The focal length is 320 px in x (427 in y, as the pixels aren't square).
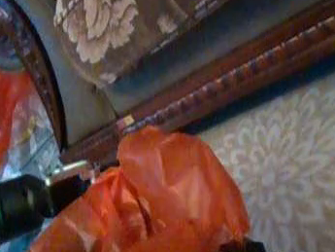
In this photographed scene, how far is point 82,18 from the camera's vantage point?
0.717 metres

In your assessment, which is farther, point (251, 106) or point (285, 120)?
point (251, 106)

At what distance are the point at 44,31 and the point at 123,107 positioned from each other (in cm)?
23.8

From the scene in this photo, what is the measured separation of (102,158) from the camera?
999 mm

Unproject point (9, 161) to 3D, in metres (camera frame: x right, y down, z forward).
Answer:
(-0.502, 0.087, 1.114)

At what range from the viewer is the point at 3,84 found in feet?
3.782

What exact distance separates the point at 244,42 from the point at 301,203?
0.299 metres

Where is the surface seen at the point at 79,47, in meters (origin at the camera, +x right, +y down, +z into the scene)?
(-0.188, -0.129, 0.748)

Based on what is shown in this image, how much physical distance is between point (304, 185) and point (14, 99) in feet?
3.212

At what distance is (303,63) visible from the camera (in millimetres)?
651

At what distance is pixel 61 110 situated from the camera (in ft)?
3.205

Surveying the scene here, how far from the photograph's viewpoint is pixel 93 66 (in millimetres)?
753

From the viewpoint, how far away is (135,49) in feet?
2.280

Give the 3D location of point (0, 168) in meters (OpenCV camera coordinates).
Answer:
(-0.538, 0.108, 1.135)

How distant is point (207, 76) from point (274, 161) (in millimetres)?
223

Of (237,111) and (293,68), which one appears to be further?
(237,111)

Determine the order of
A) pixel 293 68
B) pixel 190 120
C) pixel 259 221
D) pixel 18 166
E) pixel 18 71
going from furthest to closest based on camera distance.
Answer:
pixel 18 166 > pixel 18 71 > pixel 190 120 > pixel 293 68 > pixel 259 221

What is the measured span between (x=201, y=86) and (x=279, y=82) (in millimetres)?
233

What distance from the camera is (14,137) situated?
114.0cm

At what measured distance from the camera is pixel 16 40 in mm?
896

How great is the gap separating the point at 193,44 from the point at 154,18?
0.129 m

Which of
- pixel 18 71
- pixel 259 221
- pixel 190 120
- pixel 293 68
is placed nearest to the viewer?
pixel 259 221

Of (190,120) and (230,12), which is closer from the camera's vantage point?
(230,12)
